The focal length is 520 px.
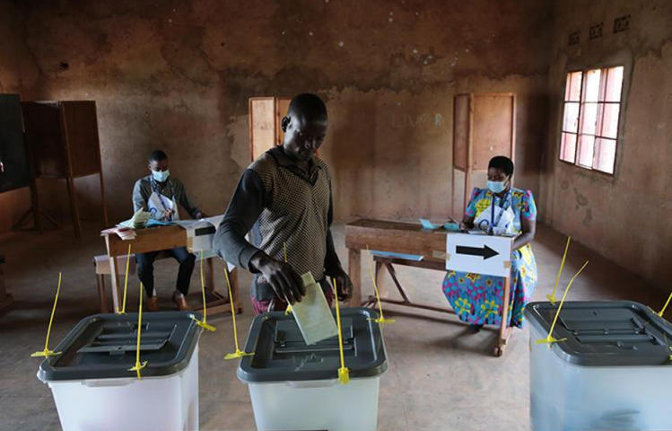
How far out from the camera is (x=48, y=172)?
253 inches

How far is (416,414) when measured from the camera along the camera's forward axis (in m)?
2.76

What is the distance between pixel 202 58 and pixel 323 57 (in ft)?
5.17

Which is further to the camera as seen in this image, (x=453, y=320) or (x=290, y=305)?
(x=453, y=320)

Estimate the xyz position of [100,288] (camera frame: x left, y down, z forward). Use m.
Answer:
(1.84, 0.57, 4.02)

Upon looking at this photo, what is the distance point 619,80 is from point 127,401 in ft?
17.6

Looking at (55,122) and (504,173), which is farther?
(55,122)

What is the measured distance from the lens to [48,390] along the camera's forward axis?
9.87 ft

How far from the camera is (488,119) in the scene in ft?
19.0

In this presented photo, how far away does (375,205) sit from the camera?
23.3ft

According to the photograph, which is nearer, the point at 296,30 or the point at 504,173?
the point at 504,173

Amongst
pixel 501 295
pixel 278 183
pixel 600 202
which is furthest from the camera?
pixel 600 202

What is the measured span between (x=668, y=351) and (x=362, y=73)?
19.1 ft

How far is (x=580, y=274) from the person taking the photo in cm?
484

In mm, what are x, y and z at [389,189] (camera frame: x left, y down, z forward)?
(-737, -350, 7062)

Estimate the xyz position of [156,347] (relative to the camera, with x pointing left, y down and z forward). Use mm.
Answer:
(496, 366, 1427)

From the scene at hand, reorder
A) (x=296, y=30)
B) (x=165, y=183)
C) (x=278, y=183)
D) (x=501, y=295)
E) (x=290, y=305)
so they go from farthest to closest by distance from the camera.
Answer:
(x=296, y=30), (x=165, y=183), (x=501, y=295), (x=278, y=183), (x=290, y=305)

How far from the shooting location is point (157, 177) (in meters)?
4.32

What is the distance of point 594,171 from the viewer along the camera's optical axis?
559 cm

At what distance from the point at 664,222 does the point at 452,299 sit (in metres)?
2.19

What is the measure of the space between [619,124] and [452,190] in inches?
87.1

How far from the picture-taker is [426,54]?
6.64 metres

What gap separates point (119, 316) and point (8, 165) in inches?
211
